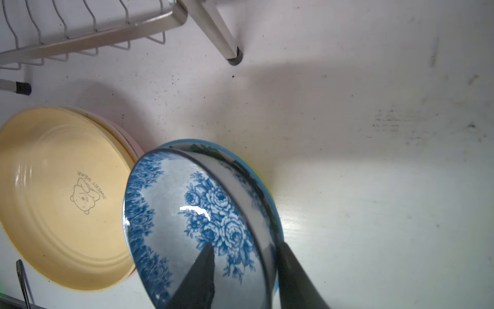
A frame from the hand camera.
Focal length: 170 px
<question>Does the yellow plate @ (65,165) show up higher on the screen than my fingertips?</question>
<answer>Yes.</answer>
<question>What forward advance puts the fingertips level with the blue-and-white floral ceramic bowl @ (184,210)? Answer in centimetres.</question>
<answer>Approximately 5.0 centimetres.</answer>
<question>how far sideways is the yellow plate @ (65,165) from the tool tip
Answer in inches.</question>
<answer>About 8.3 inches to the left.</answer>
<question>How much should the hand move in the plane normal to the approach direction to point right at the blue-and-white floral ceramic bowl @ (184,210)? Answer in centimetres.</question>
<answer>The gripper should go 5.1 centimetres to the left and 2.1 centimetres down.</answer>
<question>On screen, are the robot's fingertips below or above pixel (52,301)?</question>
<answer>In the shot, the robot's fingertips are above pixel (52,301).</answer>
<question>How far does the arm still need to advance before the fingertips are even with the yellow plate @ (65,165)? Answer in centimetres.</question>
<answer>Close to 11.8 centimetres.</answer>
